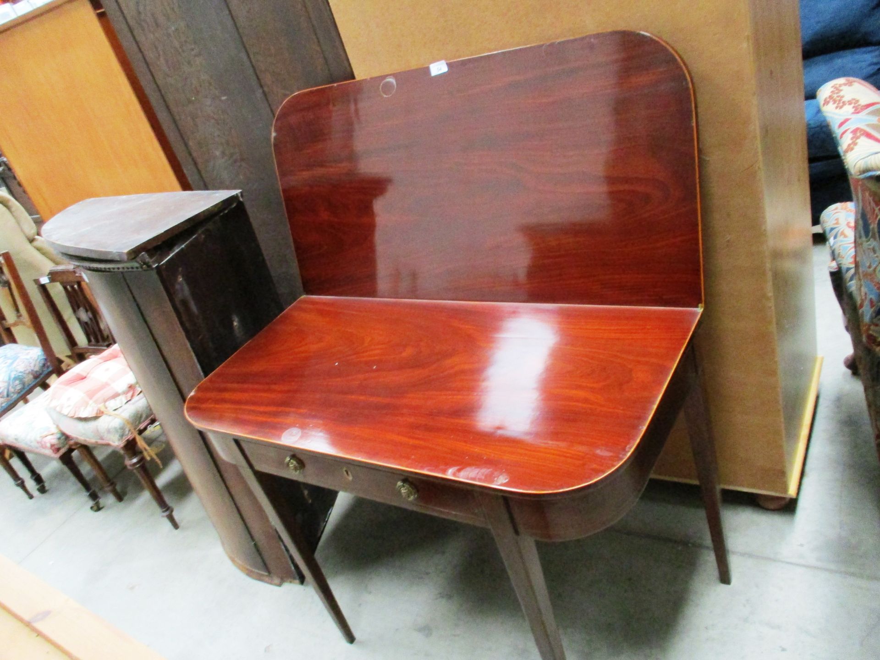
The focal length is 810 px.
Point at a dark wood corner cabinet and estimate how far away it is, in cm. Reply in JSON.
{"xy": [186, 335], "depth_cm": 182.3}
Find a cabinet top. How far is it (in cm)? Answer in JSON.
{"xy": [130, 222], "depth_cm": 187.8}
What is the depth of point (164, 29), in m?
2.01
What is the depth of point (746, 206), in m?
1.57
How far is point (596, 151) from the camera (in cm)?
151.9
